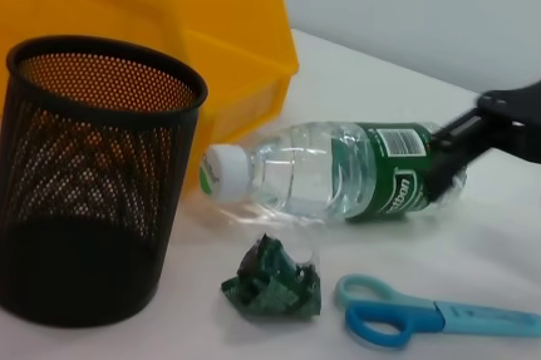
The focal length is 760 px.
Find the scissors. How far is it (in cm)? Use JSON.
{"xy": [437, 320], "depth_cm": 39.6}
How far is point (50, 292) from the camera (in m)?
0.321
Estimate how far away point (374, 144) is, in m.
0.460
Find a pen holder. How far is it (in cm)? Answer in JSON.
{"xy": [88, 176], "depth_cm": 30.8}
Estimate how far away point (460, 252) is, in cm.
48.9
